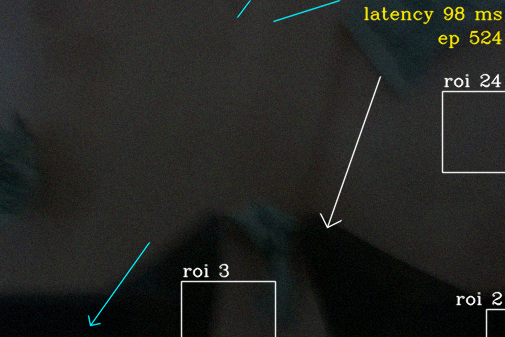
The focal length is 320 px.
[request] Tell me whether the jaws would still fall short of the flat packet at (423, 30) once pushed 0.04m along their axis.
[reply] No.
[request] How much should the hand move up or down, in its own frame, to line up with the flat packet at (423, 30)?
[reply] Up: 0.065m.
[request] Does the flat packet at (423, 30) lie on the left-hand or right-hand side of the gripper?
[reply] Right.
